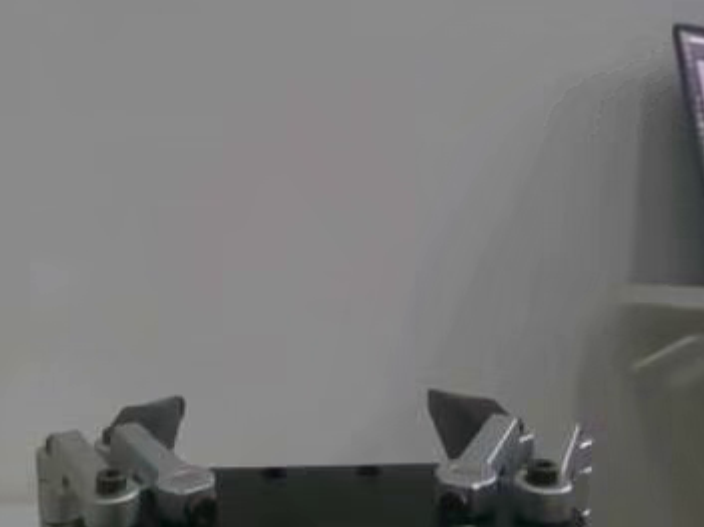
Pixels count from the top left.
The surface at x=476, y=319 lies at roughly 25.6 in from the camera.
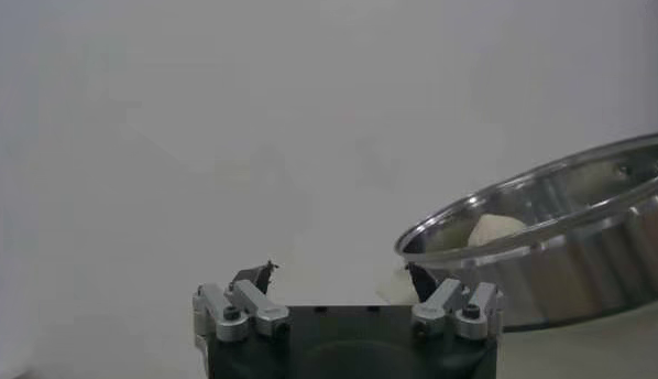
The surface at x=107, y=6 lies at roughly 24.2 in from the camera.
